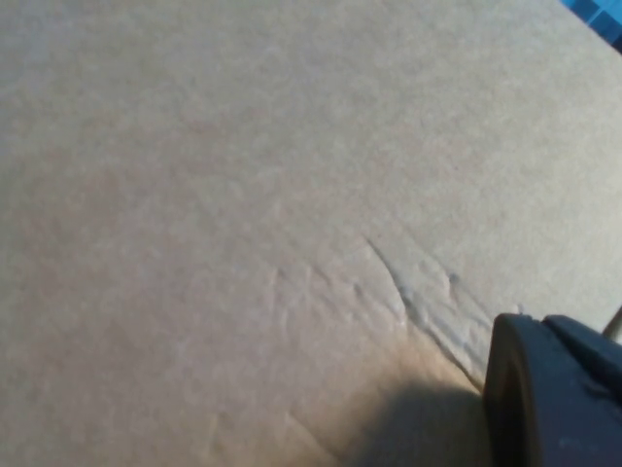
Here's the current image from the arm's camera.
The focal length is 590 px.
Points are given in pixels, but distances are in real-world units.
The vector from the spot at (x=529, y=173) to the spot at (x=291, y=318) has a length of 9.4 cm.
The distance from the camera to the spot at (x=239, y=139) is 14.2 cm.
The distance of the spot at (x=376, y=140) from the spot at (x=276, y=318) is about 6.3 cm.
